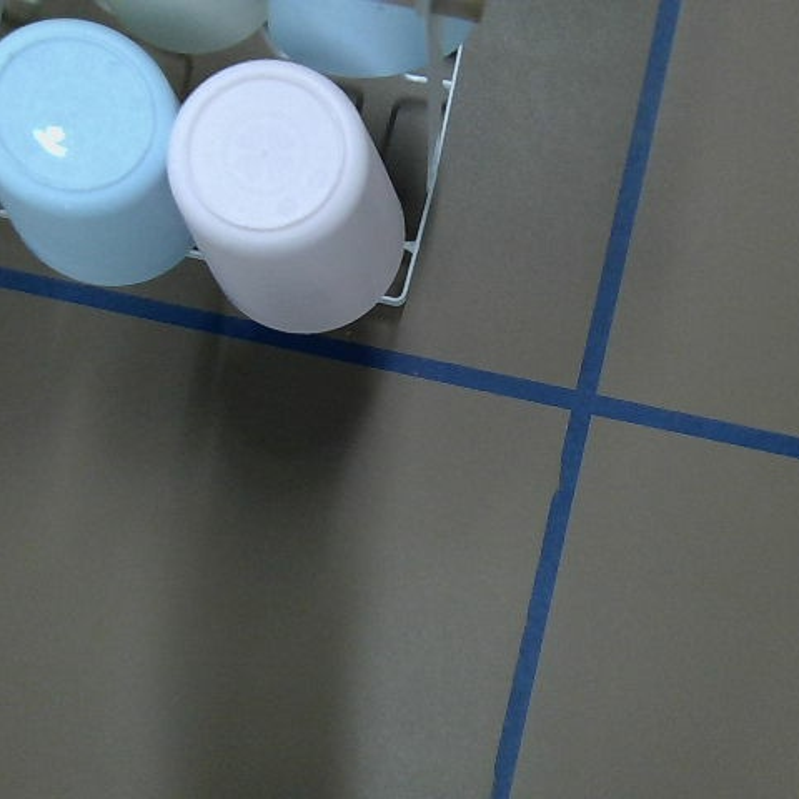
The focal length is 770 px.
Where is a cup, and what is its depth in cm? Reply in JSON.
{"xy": [282, 183], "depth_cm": 21.5}
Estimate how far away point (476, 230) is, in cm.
37.1
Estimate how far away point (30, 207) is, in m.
0.220
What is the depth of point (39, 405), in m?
0.375
